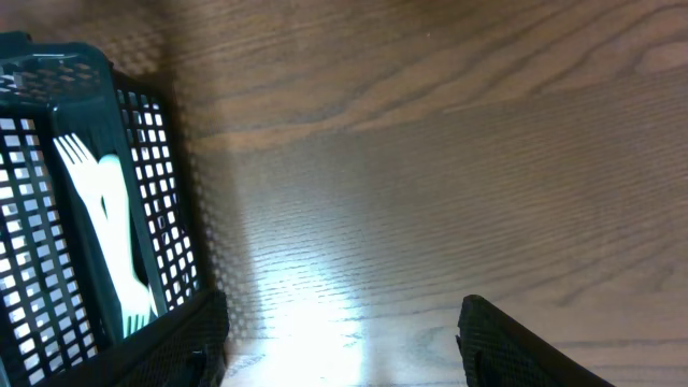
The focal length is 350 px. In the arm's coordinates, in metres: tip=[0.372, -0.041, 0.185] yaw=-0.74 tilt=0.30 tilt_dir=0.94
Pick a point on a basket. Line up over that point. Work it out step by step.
Basket: at (68, 96)
Going straight down, the gripper lands at: (350, 203)
Gap right in the picture ≈ -0.222 m
Gap up in the picture ≈ 0.086 m
Picture right, in the arm's axes = (cos(yaw), sin(yaw)) = (cos(-0.74), sin(-0.74)) = (0.738, -0.674)
Picture up, in the arm's axes = (-sin(yaw), cos(yaw)) = (0.674, 0.738)
Move = gap right × picture right + gap up × picture up = -0.222 × (0.738, -0.674) + 0.086 × (0.674, 0.738) = (-0.106, 0.213) m
Goal = tip + move = (0.372, -0.041) + (-0.106, 0.213) = (0.266, 0.172) m
Distance to move = √((-0.106)² + 0.213²) = 0.238 m
Lined up before the move (within 0.02 m)? 0.238 ≥ 0.02, so no
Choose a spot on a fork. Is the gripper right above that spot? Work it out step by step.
Fork: at (97, 176)
Going straight down, the gripper lands at: (350, 203)
Gap right in the picture ≈ -0.211 m
Gap up in the picture ≈ 0.022 m
Picture right, in the arm's axes = (cos(yaw), sin(yaw)) = (cos(-0.74), sin(-0.74)) = (0.738, -0.674)
Picture up, in the arm's axes = (-sin(yaw), cos(yaw)) = (0.674, 0.738)
Move = gap right × picture right + gap up × picture up = -0.211 × (0.738, -0.674) + 0.022 × (0.674, 0.738) = (-0.141, 0.158) m
Goal = tip + move = (0.372, -0.041) + (-0.141, 0.158) = (0.231, 0.117) m
Distance to move = √((-0.141)² + 0.158²) = 0.212 m
Lined up (within 0.02 m)? 0.212 ≥ 0.02, so no
